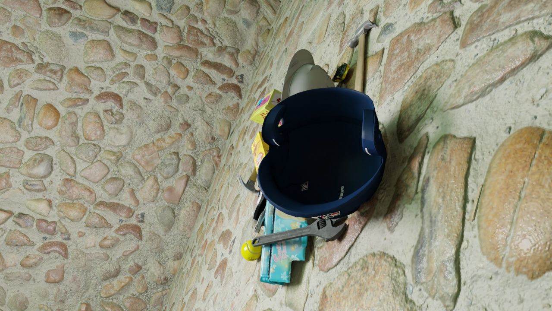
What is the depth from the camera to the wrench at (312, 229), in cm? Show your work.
Edge pixels: (255, 237), (344, 231)
True span across the view ≈ 20.5 cm
Span in the image = √((344 - 255)² + (237 - 231)²) = 89 px
Focal length ≈ 400 px
Depth = focal length · true span / span in the image = 400 · 20.5 / 89 = 92.1 cm
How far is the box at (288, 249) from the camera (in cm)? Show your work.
Edge pixels: (268, 202), (262, 282)
True span across the view ≈ 20.2 cm
Span in the image = √((268 - 262)² + (282 - 202)²) = 80 px
Depth = focal length · true span / span in the image = 400 · 20.2 / 80 = 101.0 cm
